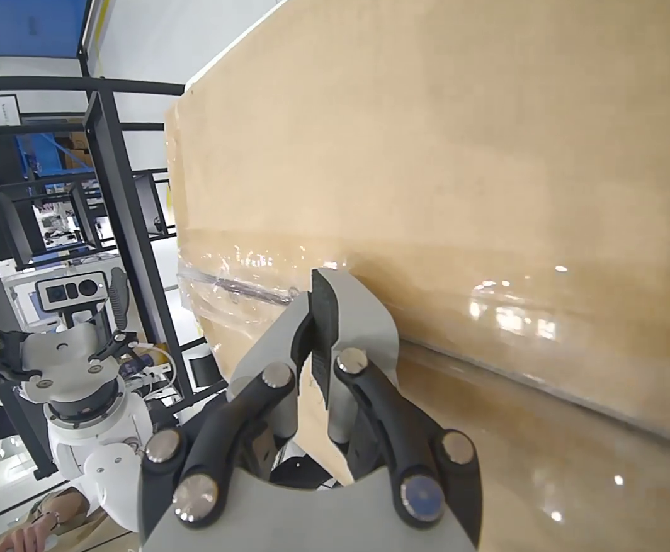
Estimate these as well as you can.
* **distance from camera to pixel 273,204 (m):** 0.151
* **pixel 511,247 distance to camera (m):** 0.080
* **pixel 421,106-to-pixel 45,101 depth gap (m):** 2.381
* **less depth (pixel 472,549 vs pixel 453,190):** pixel 472,549
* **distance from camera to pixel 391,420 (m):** 0.069
